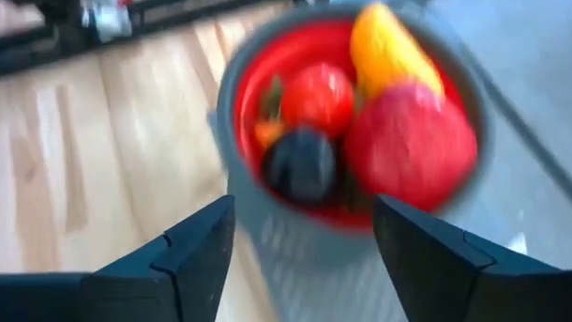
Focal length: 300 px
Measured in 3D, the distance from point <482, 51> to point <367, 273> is 73.4 in.
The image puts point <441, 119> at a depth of 7.0 in.
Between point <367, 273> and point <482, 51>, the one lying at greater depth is point <482, 51>.
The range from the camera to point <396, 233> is 3.5 in.
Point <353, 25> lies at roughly 10.4 in from the camera.
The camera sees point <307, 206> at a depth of 7.8 in.
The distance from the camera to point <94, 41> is 19.0 in.
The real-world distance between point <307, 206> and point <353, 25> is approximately 6.6 in.
